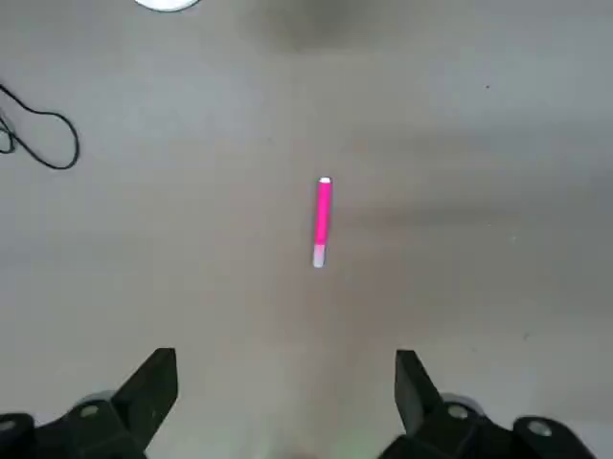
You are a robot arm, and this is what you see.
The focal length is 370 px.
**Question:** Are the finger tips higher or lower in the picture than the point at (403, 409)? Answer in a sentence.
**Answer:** In the picture, the finger tips appear higher than the point at (403, 409).

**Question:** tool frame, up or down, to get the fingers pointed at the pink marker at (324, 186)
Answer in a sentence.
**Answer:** For pointing at the pink marker at (324, 186), the required vertical shift in the tool frame is up.

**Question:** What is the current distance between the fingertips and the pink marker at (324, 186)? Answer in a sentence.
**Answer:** The pink marker at (324, 186) lies roughly 38.7 centimetres from the fingertips.

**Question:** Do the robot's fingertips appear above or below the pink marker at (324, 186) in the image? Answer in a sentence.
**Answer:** In the image, the robot's fingertips are below the pink marker at (324, 186).

